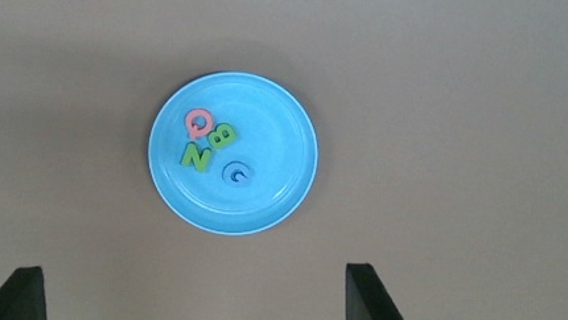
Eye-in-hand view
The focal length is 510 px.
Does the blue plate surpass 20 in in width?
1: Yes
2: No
2: No
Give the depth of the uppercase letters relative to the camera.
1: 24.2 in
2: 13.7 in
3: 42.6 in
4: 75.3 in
1: 24.2 in
